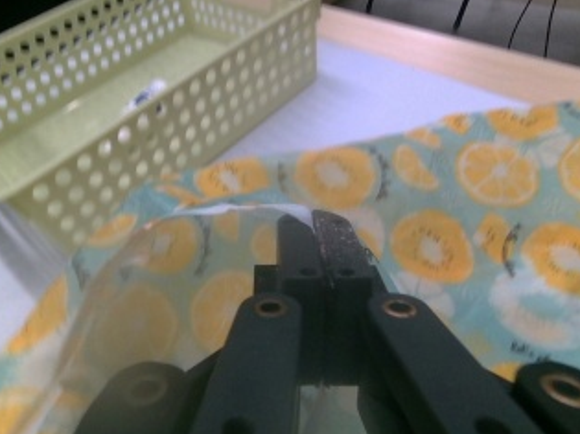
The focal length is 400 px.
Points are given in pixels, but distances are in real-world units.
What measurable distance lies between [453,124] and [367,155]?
2.53 inches

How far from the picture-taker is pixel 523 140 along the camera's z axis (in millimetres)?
260

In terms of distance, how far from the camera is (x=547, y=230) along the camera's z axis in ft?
0.775

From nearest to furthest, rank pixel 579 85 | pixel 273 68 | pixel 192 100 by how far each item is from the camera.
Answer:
pixel 192 100
pixel 273 68
pixel 579 85

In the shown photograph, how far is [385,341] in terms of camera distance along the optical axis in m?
0.065

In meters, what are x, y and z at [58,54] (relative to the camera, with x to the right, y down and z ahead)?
(-0.226, -0.159, 0.377)

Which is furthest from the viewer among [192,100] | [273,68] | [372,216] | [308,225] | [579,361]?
[273,68]

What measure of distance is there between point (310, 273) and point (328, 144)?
0.820 ft

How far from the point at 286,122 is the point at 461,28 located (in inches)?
63.50

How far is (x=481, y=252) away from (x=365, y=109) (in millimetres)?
163

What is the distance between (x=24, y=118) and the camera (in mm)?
377

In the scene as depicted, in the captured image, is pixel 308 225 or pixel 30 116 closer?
pixel 308 225

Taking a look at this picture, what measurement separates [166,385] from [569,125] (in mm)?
296

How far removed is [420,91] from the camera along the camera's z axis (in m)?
0.352

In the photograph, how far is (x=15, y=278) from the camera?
0.907 ft

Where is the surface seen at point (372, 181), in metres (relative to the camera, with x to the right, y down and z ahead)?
(0.051, -0.022, 0.253)

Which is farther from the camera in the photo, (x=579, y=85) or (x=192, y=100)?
(x=579, y=85)

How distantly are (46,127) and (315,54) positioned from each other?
0.889ft

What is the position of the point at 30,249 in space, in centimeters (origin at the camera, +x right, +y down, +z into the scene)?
(-19.7, 2.4, 29.2)

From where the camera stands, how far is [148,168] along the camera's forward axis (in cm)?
27.8

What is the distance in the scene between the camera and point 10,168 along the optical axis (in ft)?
1.148

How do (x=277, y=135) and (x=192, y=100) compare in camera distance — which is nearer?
(x=192, y=100)

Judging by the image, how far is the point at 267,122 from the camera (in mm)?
351
